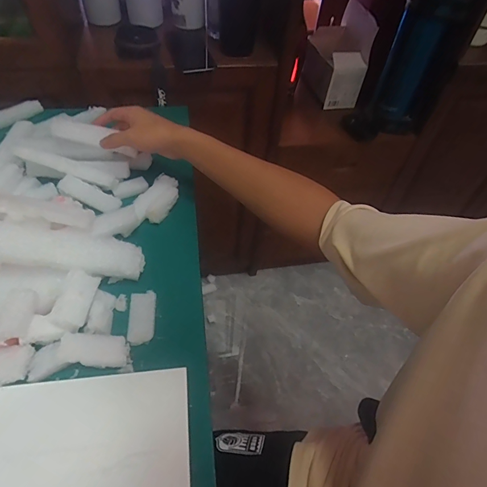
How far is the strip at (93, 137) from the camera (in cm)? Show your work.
Edge pixels: (50, 127), (137, 151)
True span ≈ 13.5 cm
Apparent span = √((137 − 50)² + (151 − 127)²) = 90 px
Focal length ≈ 360 px
Depth = focal length × true span ÷ apparent span = 360 × 13.5 ÷ 90 = 54.0 cm
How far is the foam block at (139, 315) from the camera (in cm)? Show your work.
Edge pixels: (143, 293), (139, 345)
True span ≈ 6.3 cm
Apparent span = √((143 − 139)² + (345 − 293)²) = 52 px
Depth = focal length × true span ÷ apparent span = 360 × 6.3 ÷ 52 = 43.6 cm
